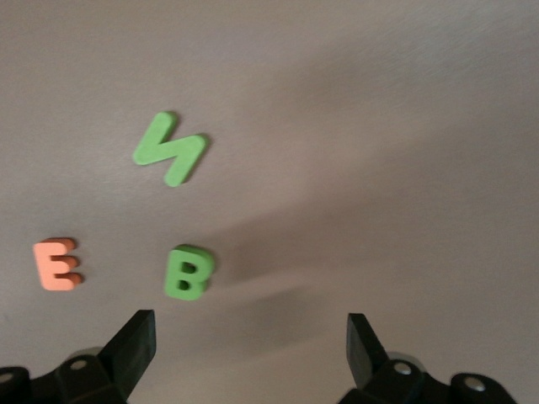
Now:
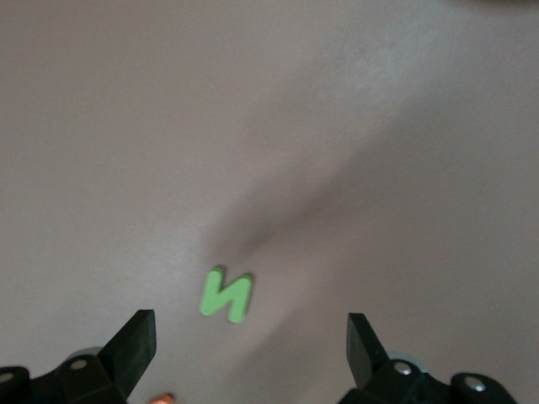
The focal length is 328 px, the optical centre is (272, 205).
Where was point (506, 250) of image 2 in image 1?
[517, 226]
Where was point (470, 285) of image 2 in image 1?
[456, 250]
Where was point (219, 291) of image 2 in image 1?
[164, 142]
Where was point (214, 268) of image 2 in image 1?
[168, 112]
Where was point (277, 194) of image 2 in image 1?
[279, 46]
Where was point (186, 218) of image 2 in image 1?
[152, 33]
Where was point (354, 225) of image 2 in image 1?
[356, 126]
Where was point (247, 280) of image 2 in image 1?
[201, 141]
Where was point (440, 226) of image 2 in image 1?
[457, 169]
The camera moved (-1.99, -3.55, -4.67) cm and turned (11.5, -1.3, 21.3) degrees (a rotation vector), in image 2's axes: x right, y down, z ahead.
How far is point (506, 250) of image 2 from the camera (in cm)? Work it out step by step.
Match in image 1: (517, 226)
Lens distortion: small
Corrected for the turn = (517, 226) rotated by (-11.5, 1.3, -21.3) degrees = (533, 198)
Shift in y = 198 - 250 = -52 px
Pixels from centre = 198 - 205 = -7 px
Depth = (focal length * move down - pixels from centre * move ahead) / shift = (328 * (-3.55) - (-7) * (-4.67)) / (-52) = (-1164.4 - 32.69) / (-52) = -1197.09 / (-52) = 23.0 cm
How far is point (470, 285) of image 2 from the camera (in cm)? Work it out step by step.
Match in image 1: (456, 250)
Lens distortion: small
Corrected for the turn = (456, 250) rotated by (-11.5, 1.3, -21.3) degrees = (487, 243)
Shift in y = 243 - 285 = -42 px
Pixels from centre = 243 - 205 = 38 px
Depth = (focal length * move down - pixels from centre * move ahead) / shift = (328 * (-3.55) - 38 * (-4.67)) / (-42) = (-1164.4 - (-177.46)) / (-42) = -986.94 / (-42) = 23.5 cm
